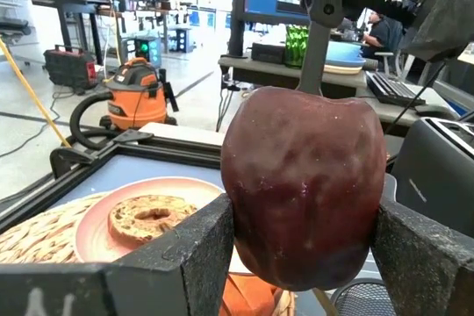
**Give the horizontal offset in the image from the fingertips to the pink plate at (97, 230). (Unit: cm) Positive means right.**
-23.4

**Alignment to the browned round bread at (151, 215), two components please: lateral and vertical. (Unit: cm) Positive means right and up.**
(-18.1, -14.6)

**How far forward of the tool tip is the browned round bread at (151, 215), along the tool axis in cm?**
23.9

